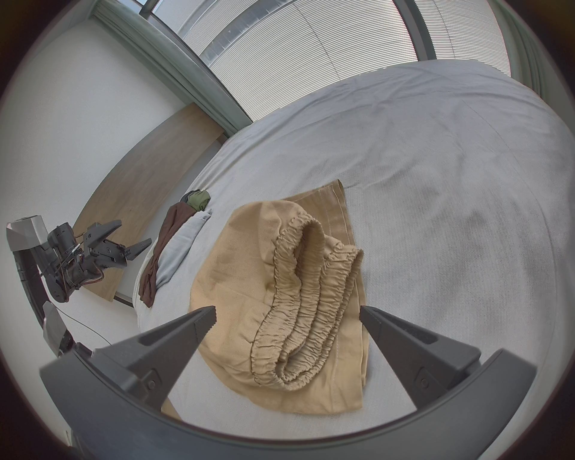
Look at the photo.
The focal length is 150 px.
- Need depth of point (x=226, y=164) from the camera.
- 66.7 centimeters
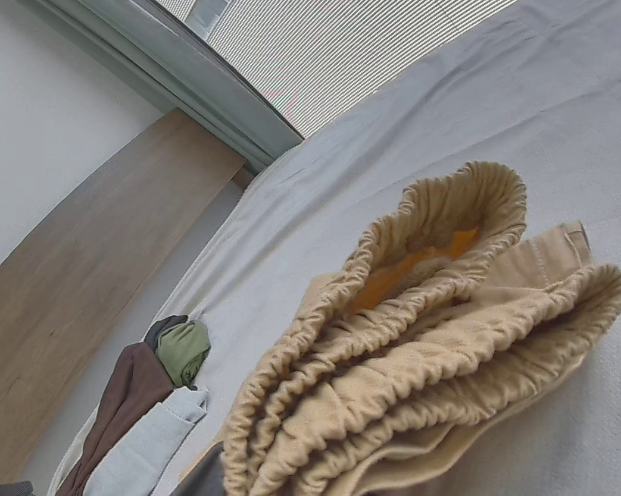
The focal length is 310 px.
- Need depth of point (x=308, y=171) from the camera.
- 73.4 centimeters
